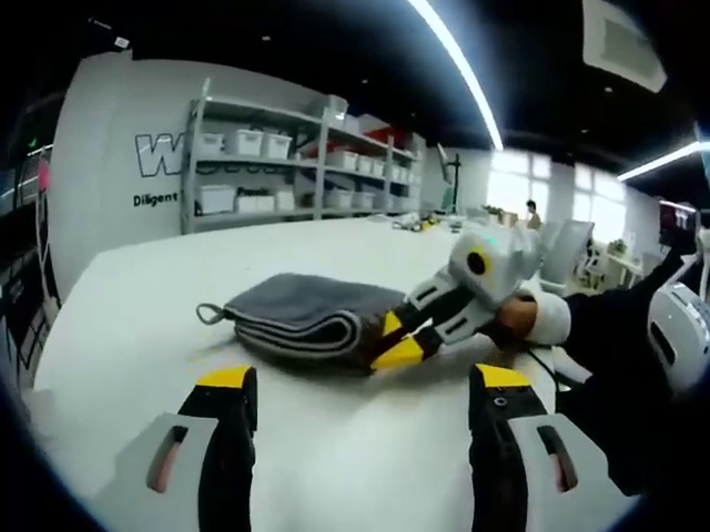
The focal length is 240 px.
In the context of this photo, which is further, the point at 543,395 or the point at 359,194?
the point at 359,194

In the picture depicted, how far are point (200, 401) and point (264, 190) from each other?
3.12 meters

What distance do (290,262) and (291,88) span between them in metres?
3.22

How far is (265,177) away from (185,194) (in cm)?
111.3

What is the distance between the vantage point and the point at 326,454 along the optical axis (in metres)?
0.13

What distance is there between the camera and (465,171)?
5006mm

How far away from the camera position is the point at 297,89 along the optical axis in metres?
2.58

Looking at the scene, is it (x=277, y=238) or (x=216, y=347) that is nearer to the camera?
(x=216, y=347)

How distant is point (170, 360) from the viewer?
186mm

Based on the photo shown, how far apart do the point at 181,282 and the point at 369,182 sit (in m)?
4.16

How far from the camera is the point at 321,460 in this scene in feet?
0.41

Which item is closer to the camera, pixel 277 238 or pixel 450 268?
pixel 450 268

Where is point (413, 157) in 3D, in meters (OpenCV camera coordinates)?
(1.110, -2.238, 4.418)

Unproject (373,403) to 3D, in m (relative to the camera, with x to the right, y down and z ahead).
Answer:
(0.013, 0.124, 0.188)

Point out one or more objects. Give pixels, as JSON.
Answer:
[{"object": "grey folded towel", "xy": [295, 311]}, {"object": "white table", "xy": [133, 323]}]

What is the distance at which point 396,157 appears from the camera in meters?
4.39

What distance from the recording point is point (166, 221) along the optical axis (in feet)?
6.08

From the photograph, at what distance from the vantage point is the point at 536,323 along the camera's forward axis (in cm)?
24.4
